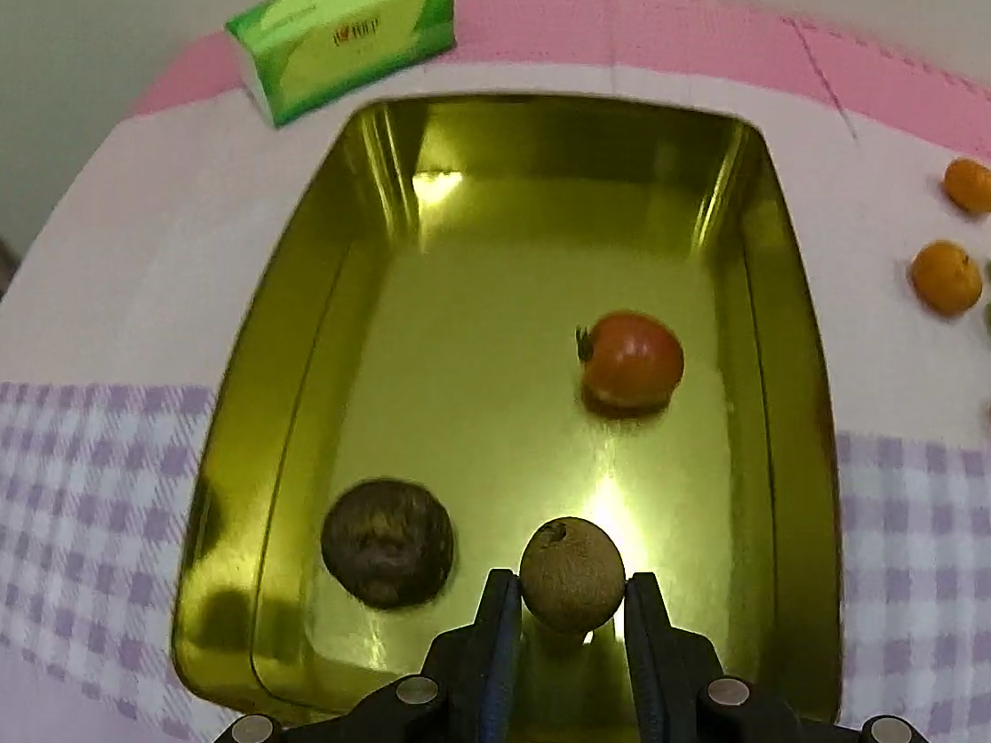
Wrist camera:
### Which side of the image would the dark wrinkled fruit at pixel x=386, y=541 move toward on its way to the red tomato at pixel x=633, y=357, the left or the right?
right

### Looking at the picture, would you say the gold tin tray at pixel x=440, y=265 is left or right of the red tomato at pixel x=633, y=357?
left

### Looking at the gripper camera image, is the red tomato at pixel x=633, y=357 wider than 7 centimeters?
No.

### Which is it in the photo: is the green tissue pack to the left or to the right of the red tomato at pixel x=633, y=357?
left

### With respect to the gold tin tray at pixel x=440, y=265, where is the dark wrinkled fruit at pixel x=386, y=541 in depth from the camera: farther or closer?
closer

